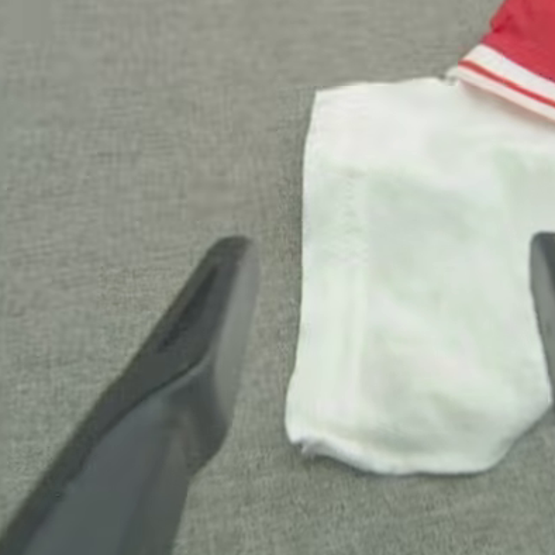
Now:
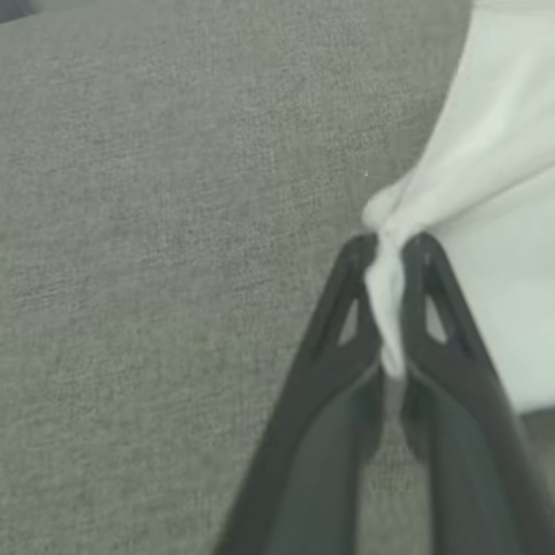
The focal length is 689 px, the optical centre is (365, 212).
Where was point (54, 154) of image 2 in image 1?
out of view
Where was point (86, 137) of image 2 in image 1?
out of view
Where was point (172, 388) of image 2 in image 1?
out of view
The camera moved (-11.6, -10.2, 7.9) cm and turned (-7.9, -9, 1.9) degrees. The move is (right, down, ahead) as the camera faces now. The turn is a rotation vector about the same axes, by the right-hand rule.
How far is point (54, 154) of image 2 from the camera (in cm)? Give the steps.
Match in image 1: out of view, so can't triangulate
Depth ≈ 20.4 cm
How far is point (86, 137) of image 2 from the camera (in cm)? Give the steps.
Match in image 1: out of view, so can't triangulate
Depth ≈ 20.7 cm
